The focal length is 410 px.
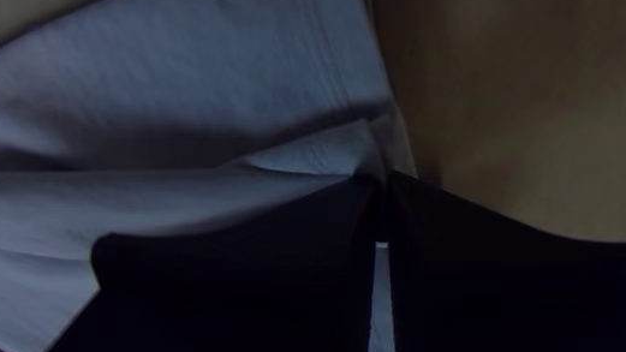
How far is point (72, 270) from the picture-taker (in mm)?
148

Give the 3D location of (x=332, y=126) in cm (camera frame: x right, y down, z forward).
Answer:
(0.5, -1.2, 10.4)

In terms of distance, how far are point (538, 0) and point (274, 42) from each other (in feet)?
0.24

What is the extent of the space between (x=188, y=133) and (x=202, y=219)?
2.5 centimetres

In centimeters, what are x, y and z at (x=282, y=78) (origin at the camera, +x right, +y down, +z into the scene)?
(-0.8, -2.4, 10.2)

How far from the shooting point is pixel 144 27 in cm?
10.4

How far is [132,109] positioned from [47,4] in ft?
0.22

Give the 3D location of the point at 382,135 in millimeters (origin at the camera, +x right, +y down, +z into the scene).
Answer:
(17, -10, 102)

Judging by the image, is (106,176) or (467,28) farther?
(106,176)

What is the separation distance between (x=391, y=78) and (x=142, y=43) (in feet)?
0.23

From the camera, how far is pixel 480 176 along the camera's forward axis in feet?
0.37

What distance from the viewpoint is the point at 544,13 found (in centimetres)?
9.4

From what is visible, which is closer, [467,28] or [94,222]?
[467,28]

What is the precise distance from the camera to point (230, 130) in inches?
4.39

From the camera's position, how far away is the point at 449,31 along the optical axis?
10.2 centimetres

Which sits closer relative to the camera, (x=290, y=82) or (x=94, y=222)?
(x=290, y=82)

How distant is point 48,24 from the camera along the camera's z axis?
0.395 ft

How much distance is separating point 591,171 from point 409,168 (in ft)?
0.19

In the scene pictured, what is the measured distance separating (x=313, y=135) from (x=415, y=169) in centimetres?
3.2

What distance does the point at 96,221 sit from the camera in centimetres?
12.7

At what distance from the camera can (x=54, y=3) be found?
0.414 feet
